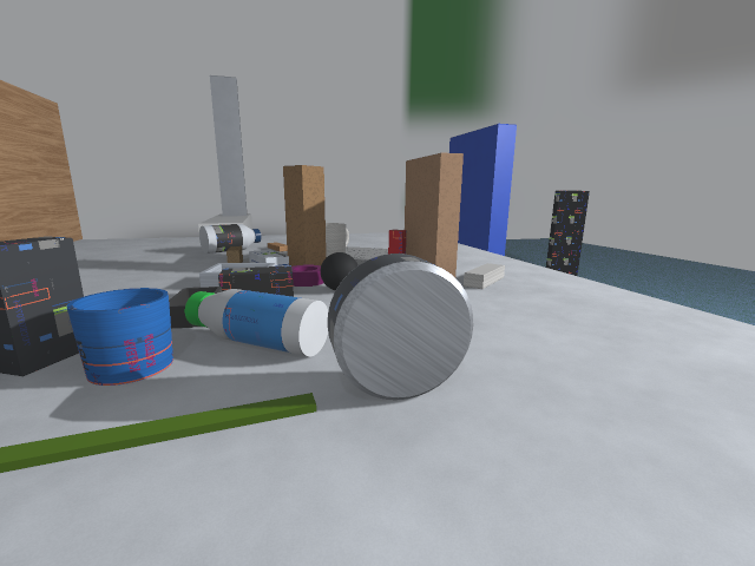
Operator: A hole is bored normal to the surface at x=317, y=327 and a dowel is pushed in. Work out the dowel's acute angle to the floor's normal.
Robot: 90 degrees
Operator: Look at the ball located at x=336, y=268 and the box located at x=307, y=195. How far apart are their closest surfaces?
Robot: 7.6 cm
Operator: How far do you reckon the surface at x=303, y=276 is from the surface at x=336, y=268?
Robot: 6.5 cm
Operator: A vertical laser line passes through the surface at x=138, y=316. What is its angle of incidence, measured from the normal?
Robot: 88 degrees
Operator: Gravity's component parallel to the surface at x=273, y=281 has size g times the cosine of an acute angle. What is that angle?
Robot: 0 degrees
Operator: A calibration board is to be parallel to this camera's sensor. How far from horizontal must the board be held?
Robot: 76 degrees
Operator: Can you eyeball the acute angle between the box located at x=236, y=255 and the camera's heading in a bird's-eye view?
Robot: 15 degrees
